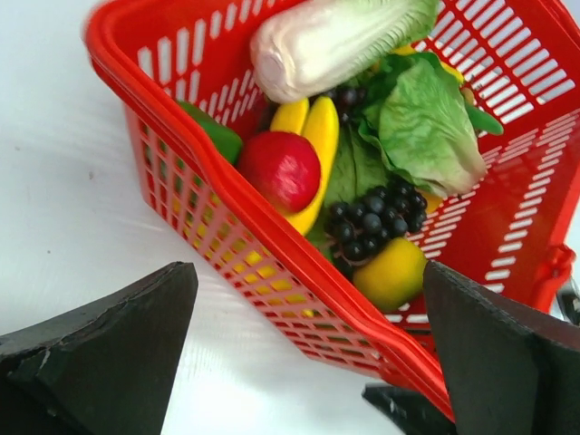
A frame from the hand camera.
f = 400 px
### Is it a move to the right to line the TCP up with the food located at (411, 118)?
Yes

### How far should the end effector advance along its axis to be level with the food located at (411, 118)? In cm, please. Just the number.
21.9

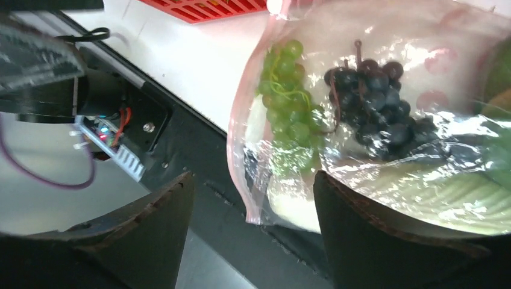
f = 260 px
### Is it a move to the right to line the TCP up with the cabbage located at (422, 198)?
Yes

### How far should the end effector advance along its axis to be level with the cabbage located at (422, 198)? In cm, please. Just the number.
0.7

